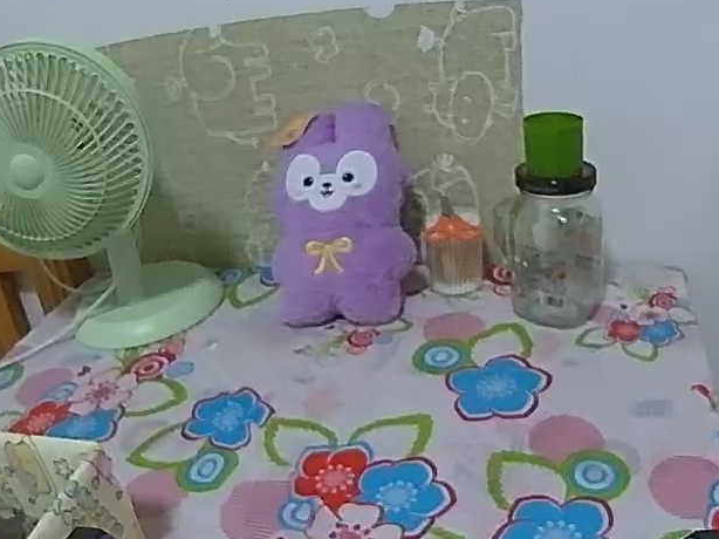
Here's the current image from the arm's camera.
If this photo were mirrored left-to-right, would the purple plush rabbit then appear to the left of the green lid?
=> no
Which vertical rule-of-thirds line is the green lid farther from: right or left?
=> left
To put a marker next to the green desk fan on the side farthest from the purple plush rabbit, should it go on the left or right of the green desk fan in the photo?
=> left
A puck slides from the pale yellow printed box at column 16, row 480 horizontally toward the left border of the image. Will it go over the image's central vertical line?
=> no
